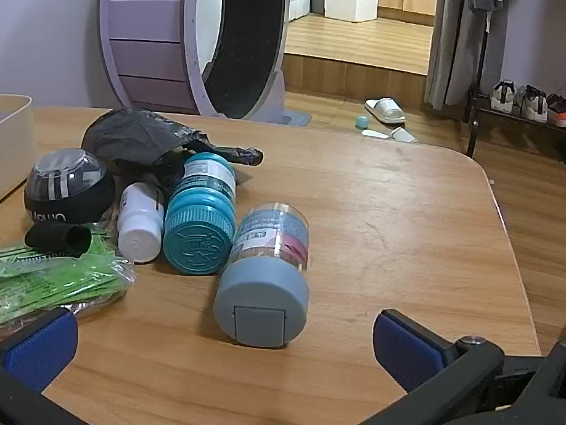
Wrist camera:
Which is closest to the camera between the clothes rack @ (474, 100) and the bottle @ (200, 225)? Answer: That's the bottle.
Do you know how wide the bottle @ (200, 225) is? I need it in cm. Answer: roughly 4.4cm
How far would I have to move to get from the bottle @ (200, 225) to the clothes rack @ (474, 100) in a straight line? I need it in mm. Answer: Looks like 1710mm.
